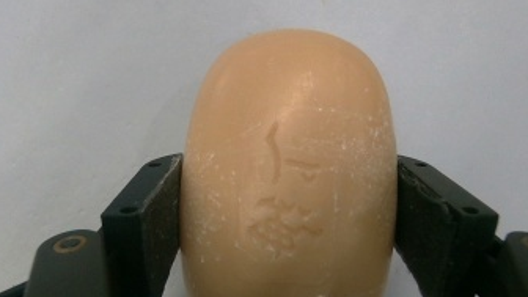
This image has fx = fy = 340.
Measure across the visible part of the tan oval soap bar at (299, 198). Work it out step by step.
Real span ≈ 5.6 cm
Edge pixels: (181, 198), (395, 198)
Span in pixels = 395 - 181 = 214 px
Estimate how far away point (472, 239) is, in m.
0.072
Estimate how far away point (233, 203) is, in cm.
8.1
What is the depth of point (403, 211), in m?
0.092
